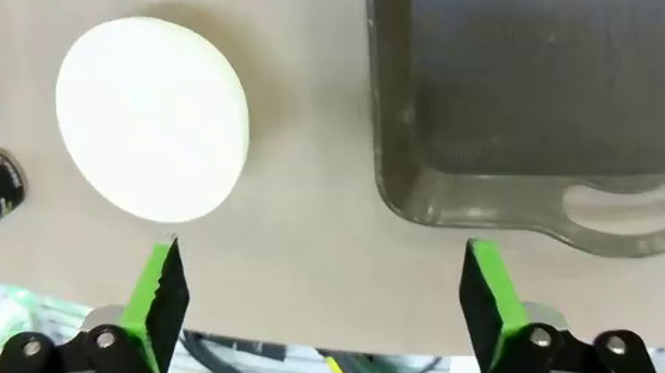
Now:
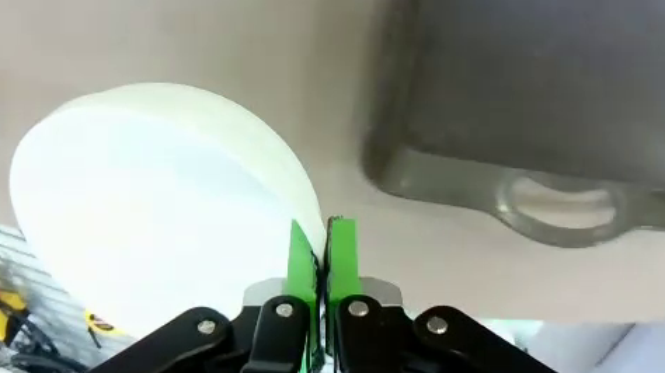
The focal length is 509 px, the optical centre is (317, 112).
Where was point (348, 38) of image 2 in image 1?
[345, 62]
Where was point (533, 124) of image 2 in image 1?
[572, 121]
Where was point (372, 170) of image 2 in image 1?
[394, 200]
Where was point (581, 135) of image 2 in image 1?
[632, 124]
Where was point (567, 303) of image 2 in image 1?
[661, 325]
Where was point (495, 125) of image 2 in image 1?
[529, 130]
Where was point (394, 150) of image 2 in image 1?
[417, 176]
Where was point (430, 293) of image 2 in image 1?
hidden
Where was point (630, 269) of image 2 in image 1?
out of view
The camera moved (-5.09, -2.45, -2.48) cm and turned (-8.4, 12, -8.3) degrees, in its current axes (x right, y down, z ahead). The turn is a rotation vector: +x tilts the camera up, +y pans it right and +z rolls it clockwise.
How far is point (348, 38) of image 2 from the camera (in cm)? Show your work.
In image 1: (345, 62)
Lens distortion: small
Corrected for the turn = (345, 62) rotated by (8.4, -12, 8.3) degrees = (250, -19)
Parallax in x = 250 − 348 = -98 px
Pixels from centre = 250 − 317 = -67 px
Depth = (focal length × move right − pixels from centre × move ahead) ÷ parallax = (509 × (-5.09) − (-67) × (-2.48)) ÷ (-98) = (-2590.81 − 166.16) ÷ (-98) = -2756.97 ÷ (-98) = 28.1 cm
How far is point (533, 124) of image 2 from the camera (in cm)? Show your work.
In image 1: (572, 121)
Lens distortion: too large to triangulate
Depth by eye ≈ 29.2 cm
